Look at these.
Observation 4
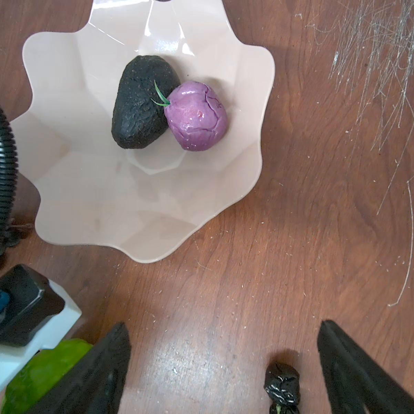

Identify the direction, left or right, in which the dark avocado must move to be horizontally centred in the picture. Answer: right
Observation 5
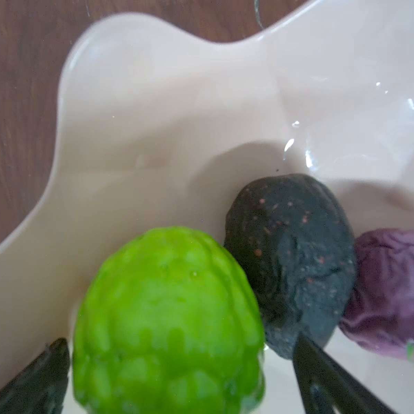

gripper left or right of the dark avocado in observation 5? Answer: left
